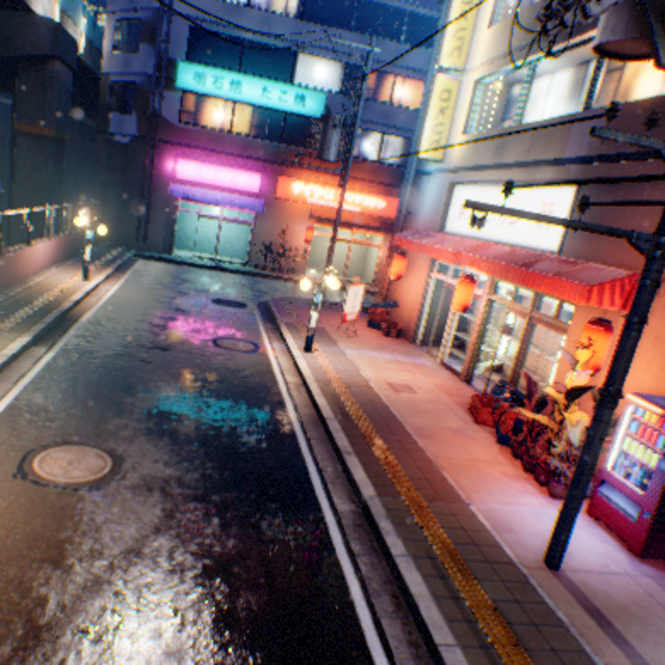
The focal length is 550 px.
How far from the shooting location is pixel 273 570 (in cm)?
622

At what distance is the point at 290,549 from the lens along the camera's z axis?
6668 mm

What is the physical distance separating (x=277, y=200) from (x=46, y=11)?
44.1ft

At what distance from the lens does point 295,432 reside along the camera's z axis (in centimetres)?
1019

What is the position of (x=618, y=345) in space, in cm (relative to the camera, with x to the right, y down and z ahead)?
(327, 16, 663)

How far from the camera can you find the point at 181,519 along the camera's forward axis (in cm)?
677

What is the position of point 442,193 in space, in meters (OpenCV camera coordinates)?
(3.47, -4.48, 18.17)

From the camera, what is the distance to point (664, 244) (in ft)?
20.8

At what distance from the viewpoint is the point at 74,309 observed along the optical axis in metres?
15.3

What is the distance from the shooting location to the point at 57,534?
5950mm

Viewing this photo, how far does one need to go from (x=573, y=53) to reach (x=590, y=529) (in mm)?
10904

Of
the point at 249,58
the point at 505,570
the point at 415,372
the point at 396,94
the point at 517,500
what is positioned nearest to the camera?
the point at 505,570

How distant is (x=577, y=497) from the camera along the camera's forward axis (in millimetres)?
6975

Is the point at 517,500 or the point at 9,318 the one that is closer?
the point at 517,500

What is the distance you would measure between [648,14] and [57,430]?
30.0 feet

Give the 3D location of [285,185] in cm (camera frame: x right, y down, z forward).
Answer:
(-269, -805, 2998)

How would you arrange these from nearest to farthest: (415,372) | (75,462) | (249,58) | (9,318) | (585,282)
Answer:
(75,462)
(585,282)
(9,318)
(415,372)
(249,58)

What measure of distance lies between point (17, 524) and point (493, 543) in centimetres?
600

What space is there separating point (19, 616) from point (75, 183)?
202 feet

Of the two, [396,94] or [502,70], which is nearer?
[502,70]

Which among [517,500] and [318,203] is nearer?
[517,500]

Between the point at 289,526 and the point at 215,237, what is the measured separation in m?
28.0

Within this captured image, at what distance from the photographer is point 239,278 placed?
1072 inches
